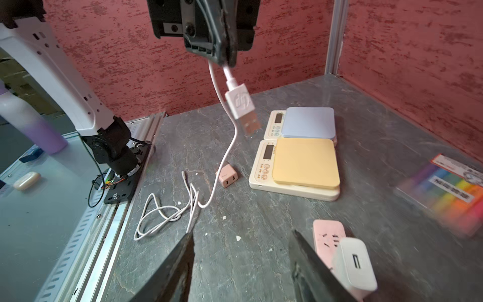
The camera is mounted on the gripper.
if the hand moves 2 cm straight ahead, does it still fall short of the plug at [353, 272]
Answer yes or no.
Yes

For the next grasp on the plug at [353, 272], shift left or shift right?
Right

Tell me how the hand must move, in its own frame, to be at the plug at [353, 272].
Right by 12.0 cm, then down by 10.1 cm, then forward by 4.3 cm

